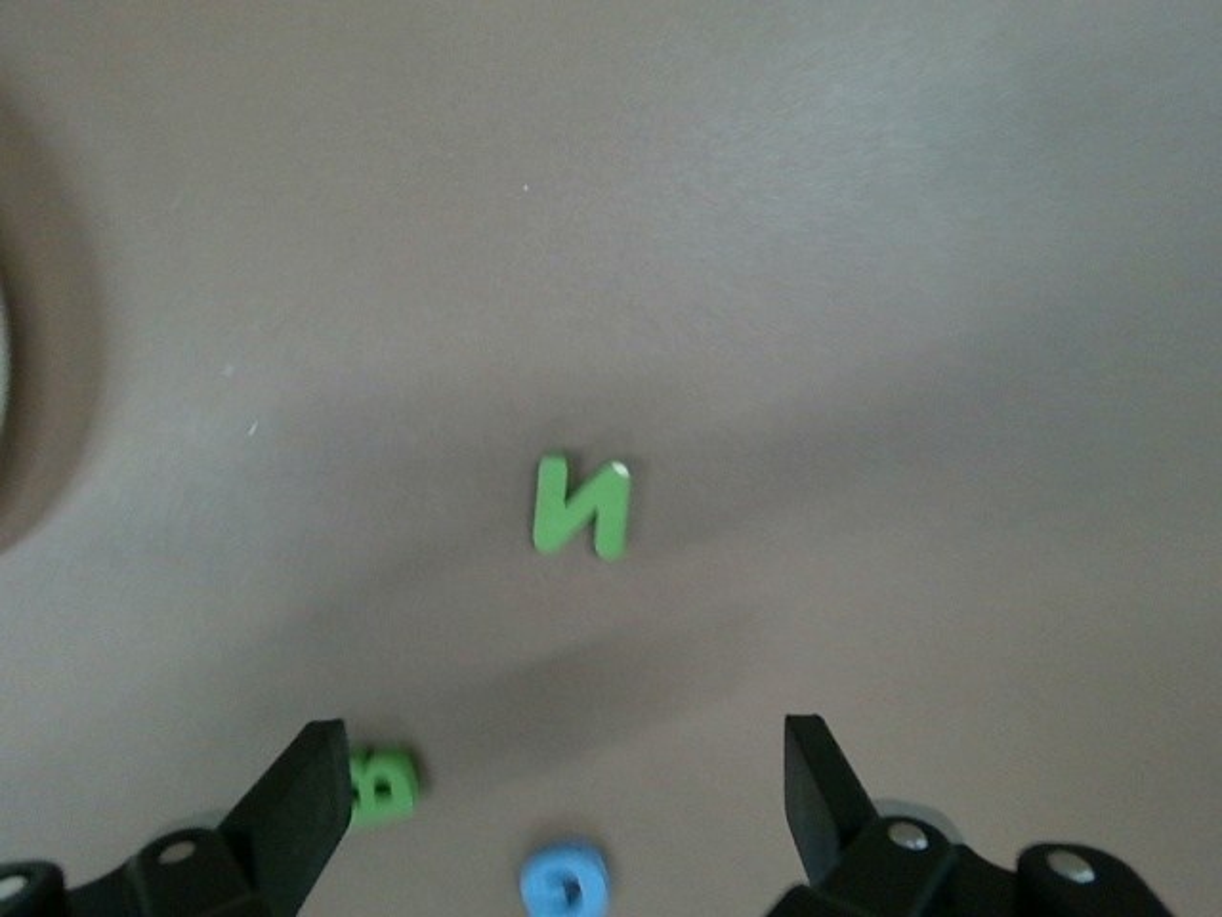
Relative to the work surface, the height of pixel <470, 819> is 0.0 inches.
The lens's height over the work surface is 9.3 inches.
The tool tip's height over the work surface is 3.4 inches.
